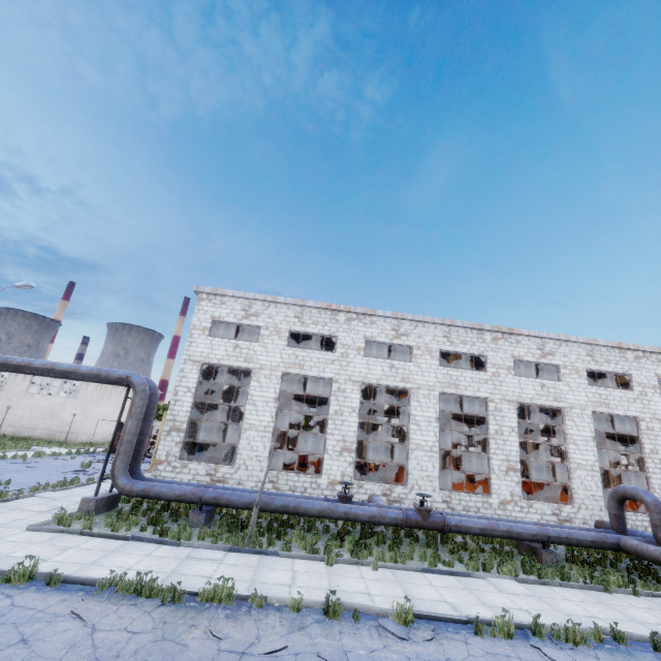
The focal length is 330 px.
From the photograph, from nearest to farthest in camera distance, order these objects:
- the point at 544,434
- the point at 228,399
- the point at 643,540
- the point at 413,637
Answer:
the point at 413,637, the point at 643,540, the point at 228,399, the point at 544,434

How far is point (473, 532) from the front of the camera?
1273 centimetres

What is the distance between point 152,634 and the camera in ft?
18.8

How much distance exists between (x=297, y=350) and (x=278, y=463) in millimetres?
14579

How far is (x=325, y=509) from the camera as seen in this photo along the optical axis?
12.6m

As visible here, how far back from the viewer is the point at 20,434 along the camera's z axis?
117 ft

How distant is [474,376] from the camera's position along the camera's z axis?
19312 mm

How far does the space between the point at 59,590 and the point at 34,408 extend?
4041cm

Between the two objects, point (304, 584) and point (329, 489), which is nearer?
point (304, 584)

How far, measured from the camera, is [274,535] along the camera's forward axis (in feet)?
40.4

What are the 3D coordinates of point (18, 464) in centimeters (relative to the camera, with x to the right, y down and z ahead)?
(-1978, 847, 2092)

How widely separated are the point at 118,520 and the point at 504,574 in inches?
513

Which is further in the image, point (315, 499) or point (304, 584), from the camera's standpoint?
point (315, 499)

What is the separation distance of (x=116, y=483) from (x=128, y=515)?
139 centimetres

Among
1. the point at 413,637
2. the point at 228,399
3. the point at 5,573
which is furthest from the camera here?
the point at 228,399

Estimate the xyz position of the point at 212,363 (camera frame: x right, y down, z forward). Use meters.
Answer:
(-6.60, 1.82, 18.45)

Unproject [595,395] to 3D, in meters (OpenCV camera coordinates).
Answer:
(15.62, 3.81, 19.48)

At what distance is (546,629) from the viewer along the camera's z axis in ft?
23.4

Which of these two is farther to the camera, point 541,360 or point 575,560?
point 541,360

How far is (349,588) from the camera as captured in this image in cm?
855

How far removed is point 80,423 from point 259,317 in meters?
30.9

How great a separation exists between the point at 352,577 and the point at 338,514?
3.32 m

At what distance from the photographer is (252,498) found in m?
12.6
